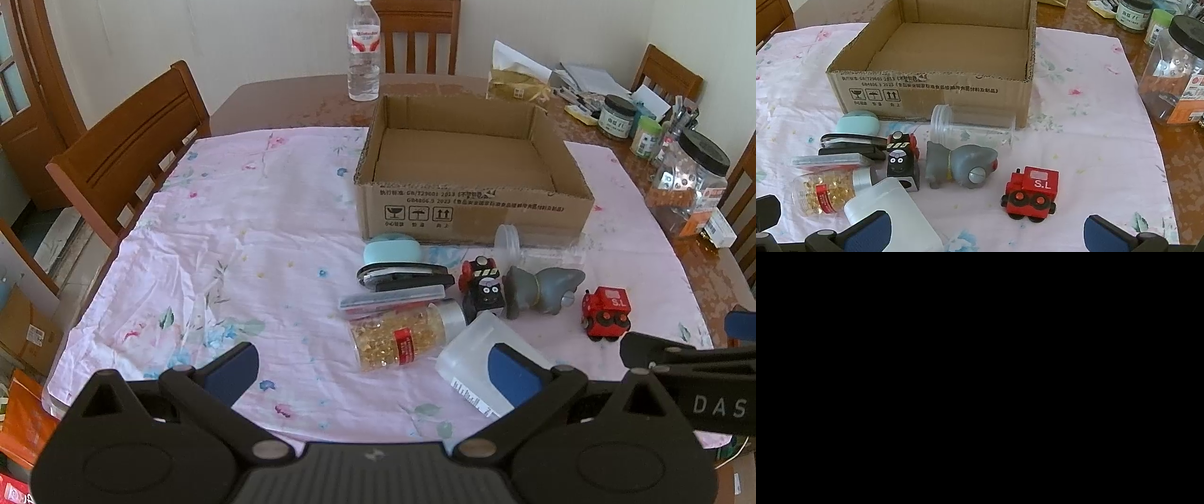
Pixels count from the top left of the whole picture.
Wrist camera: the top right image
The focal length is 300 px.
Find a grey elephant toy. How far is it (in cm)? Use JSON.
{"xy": [960, 166], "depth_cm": 28.6}
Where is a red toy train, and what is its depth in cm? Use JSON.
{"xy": [1033, 191], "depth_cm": 28.5}
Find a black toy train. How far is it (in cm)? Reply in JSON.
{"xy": [905, 162], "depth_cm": 28.2}
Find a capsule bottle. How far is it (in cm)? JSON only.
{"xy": [827, 190], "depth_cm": 26.3}
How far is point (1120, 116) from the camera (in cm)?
39.0
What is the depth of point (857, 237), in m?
0.101
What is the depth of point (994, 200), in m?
0.308
